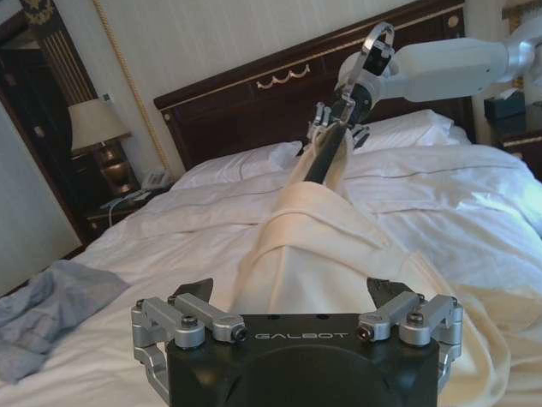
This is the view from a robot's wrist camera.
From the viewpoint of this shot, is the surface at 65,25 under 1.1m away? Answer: No.
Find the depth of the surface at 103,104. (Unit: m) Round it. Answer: Approx. 2.45m.
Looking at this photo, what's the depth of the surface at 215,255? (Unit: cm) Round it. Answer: Approx. 109cm.
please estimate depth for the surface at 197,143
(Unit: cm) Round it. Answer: Approx. 247cm.
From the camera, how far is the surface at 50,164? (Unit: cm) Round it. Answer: Approx. 334cm.
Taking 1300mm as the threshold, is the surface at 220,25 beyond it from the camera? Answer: Yes.
